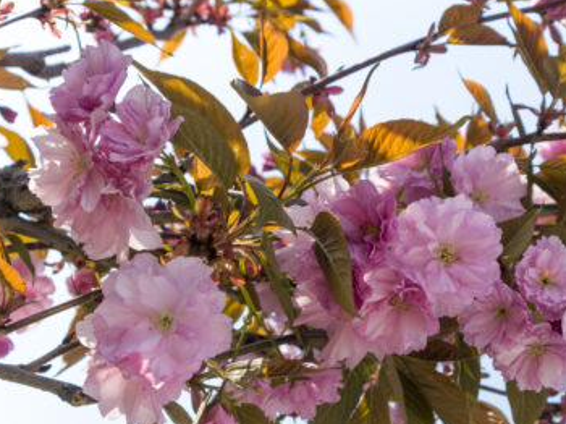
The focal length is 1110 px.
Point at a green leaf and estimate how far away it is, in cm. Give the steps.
Pixel: (209, 130)
Edges: (138, 63), (243, 173)
Size in pixels = sqrt((243 - 138)**2 + (173 - 63)**2) = 152 px
Physical size ~ 5.7 cm
Depth = focal length * physical size / size in pixels = 1110 * 5.7 / 152 = 41.6 cm
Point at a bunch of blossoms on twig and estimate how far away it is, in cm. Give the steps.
Pixel: (102, 156)
Edges: (101, 258), (104, 41)
Size in pixels = sqrt((104 - 101)**2 + (258 - 41)**2) = 217 px
Physical size ~ 7.9 cm
Depth = focal length * physical size / size in pixels = 1110 * 7.9 / 217 = 40.4 cm
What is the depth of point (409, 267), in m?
0.406
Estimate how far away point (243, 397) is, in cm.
50.0
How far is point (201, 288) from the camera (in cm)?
39.4
